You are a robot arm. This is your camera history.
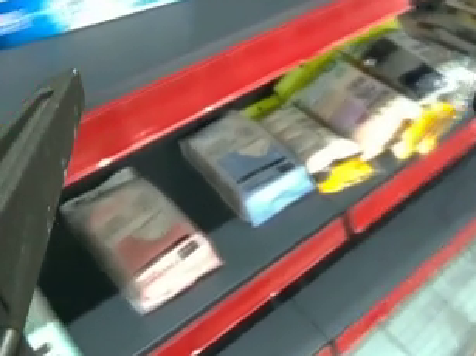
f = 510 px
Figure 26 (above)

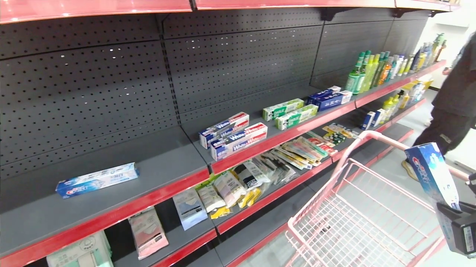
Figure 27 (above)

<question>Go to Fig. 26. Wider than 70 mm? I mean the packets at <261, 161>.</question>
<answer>yes</answer>
